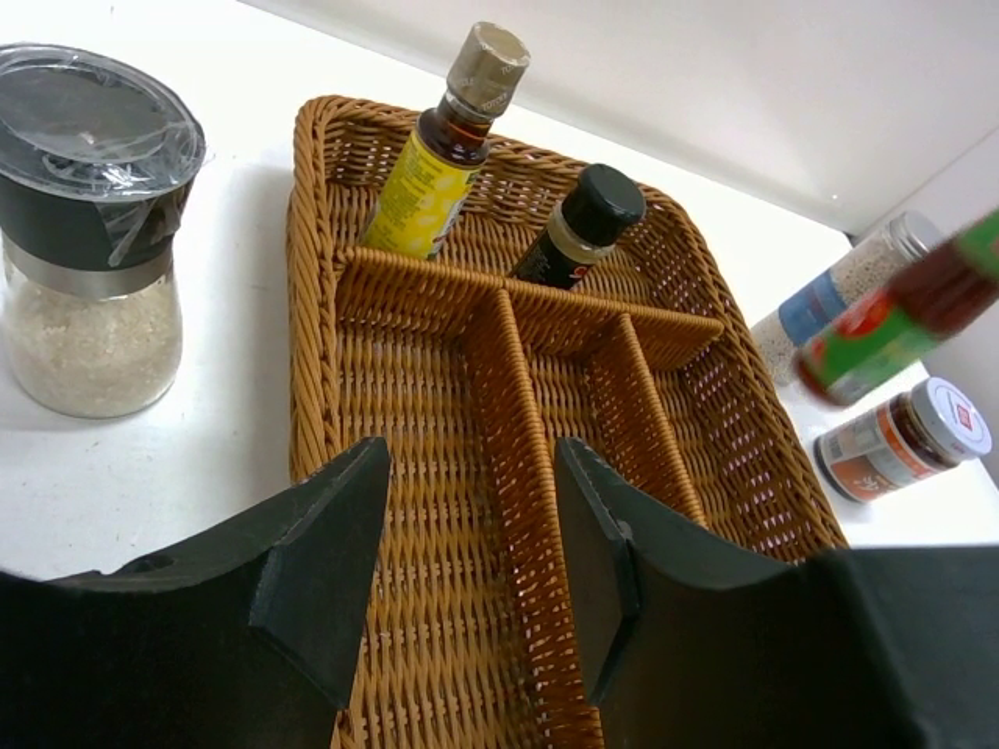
how far forward must the claw go to be level with the silver-lidded jar at <102, 147>
Tell me briefly. About 8 cm along the axis.
tcp to the small red-labelled jar at <927, 429> along the approach axis, how far
Tell me briefly. 15 cm.
Tell me which way, left or right, the TCP should go for the silver-lidded jar at <102, 147>. Tell me briefly. Looks like left.
to reach the small red-labelled jar at <927, 429> do the jaws go right? yep
Side of the small dark bottle at <442, 156> with respect to the end effector: left or right? Tell me briefly. Left, as far as I can tell.
How far forward must the end effector still travel before its fingertips come level with the small dark bottle at <442, 156>? Tell me briefly. 17 cm more.
